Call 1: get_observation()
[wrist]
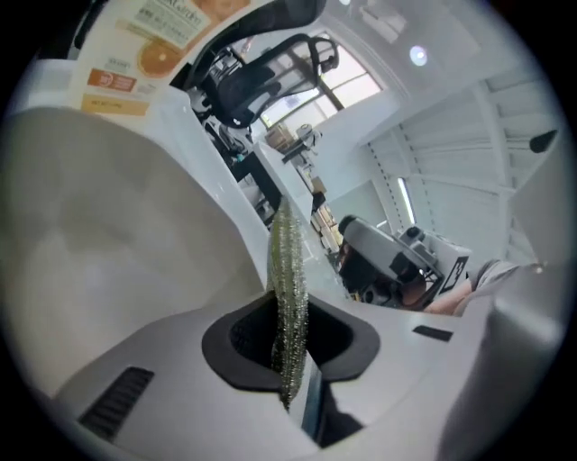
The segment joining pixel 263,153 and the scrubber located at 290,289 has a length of 54 cm.
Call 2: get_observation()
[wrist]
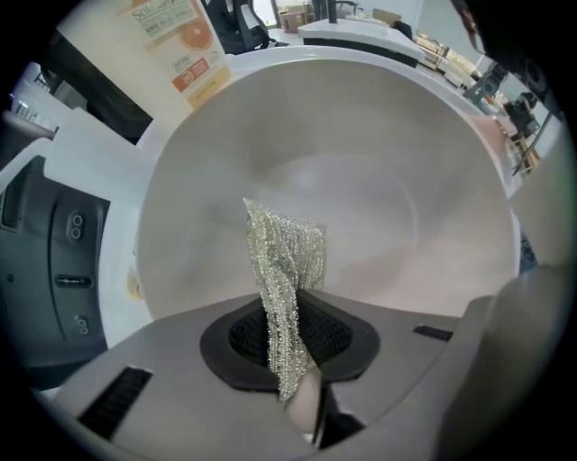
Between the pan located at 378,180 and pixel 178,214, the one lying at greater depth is the pan located at 378,180.
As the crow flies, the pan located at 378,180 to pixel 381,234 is 7 cm.
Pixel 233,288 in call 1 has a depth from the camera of 14 cm.
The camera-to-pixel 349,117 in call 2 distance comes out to 12 cm.
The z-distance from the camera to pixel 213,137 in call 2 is 10 cm.
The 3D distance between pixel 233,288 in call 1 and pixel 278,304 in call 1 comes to 10 cm.
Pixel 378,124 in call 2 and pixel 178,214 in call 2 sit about 22 cm from each other.
